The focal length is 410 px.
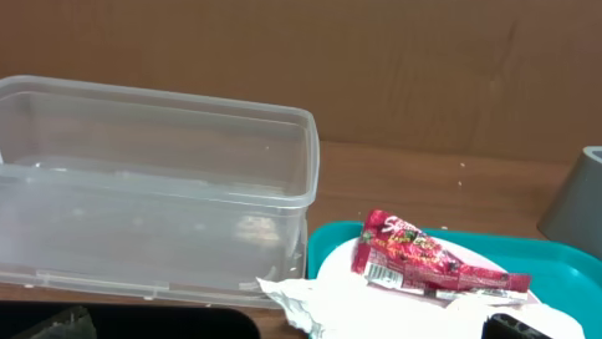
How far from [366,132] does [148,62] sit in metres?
0.331

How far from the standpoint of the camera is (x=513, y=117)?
623mm

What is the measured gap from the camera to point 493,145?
2.112ft

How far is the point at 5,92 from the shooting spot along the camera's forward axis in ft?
1.284

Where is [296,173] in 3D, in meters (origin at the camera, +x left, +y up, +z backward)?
(0.005, -0.005, -0.428)

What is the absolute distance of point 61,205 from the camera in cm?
27.8

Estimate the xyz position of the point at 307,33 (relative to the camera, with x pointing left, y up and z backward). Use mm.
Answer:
(-9, 183, -553)

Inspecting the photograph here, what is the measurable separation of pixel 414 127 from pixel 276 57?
0.765ft

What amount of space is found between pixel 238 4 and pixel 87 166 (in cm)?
27.6

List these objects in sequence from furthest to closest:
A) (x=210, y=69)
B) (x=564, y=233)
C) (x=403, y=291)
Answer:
1. (x=210, y=69)
2. (x=564, y=233)
3. (x=403, y=291)

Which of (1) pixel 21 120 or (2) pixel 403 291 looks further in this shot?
(1) pixel 21 120

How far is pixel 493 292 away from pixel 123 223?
28.5cm

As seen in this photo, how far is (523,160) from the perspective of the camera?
65.5 cm

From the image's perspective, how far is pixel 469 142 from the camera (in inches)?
25.23

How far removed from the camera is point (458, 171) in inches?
23.22

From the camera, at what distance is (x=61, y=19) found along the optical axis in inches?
20.91

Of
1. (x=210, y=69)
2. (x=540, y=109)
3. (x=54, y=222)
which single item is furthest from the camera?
(x=540, y=109)

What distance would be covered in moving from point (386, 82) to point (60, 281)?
47.1 centimetres

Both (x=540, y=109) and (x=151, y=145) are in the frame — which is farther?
(x=540, y=109)

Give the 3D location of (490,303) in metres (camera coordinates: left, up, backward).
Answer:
(-0.150, -0.106, -0.317)

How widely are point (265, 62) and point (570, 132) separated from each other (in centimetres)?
48.3

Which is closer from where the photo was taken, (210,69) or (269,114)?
(269,114)

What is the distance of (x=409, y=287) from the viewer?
1.096 feet
